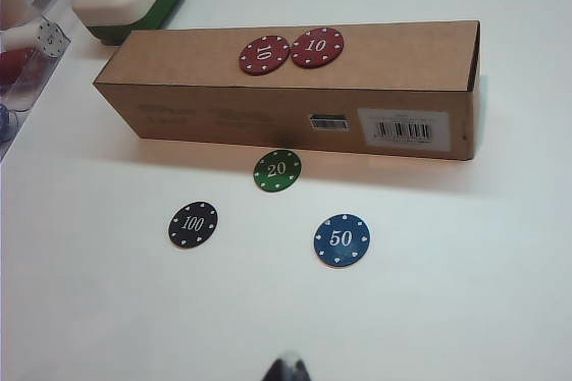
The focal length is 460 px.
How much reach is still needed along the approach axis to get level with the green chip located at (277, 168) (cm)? Estimated 24.9 centimeters.
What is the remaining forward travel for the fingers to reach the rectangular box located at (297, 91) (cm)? It's 23.5 centimeters.
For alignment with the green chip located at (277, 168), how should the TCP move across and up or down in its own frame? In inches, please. Aligning the claw with the green chip located at (277, 168) in the gripper's own frame takes 1.5 inches left and 3.9 inches down.
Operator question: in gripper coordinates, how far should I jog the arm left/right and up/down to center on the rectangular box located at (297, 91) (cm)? Move the gripper 2.0 centimeters left and 3.0 centimeters down.
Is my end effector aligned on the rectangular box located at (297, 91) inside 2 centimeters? No
